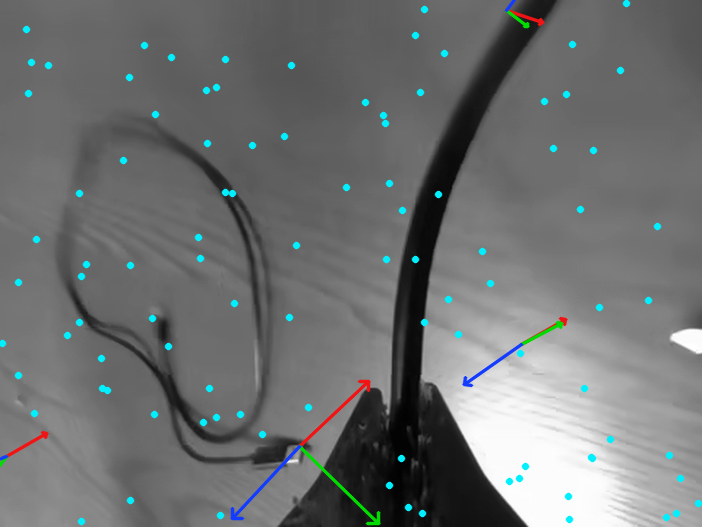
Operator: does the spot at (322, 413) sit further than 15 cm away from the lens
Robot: Yes.
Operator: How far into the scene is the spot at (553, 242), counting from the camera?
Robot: It's roughly 23 cm from the lens.
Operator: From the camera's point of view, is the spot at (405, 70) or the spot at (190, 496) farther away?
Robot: The more distant is the spot at (190, 496).
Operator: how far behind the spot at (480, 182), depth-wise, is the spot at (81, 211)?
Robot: Around 24 cm deeper.
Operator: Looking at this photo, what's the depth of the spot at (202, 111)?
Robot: I'd say 37 cm.
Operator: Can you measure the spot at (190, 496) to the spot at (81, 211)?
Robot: That's roughly 29 cm.
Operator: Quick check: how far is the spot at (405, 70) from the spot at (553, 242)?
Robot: My estimate is 13 cm.
